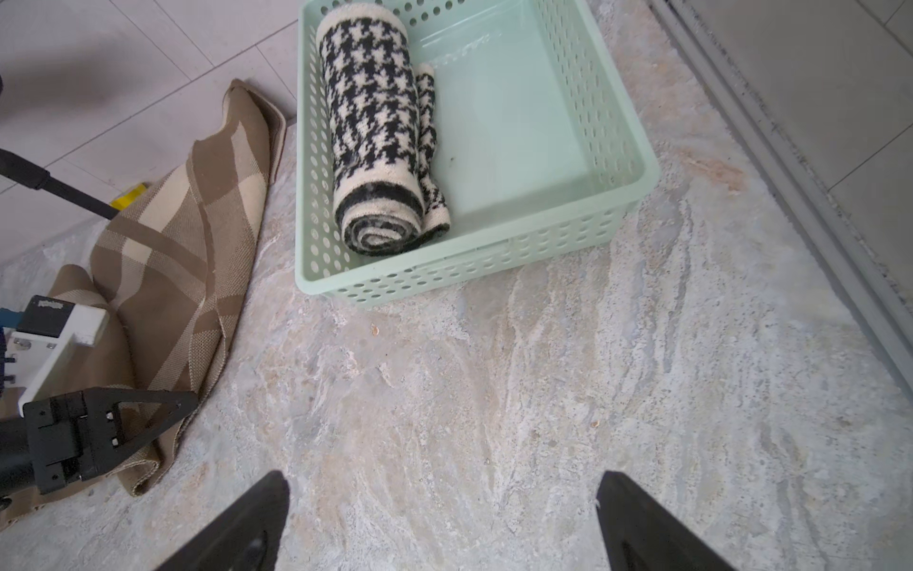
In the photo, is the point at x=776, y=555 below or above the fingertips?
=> Below
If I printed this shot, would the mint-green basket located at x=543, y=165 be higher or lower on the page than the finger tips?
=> Higher
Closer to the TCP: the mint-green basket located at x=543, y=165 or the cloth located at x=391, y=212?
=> The cloth
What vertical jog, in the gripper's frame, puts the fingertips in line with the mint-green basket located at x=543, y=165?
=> 55 mm up
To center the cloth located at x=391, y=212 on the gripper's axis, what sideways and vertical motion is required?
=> 47 mm left, 27 mm up
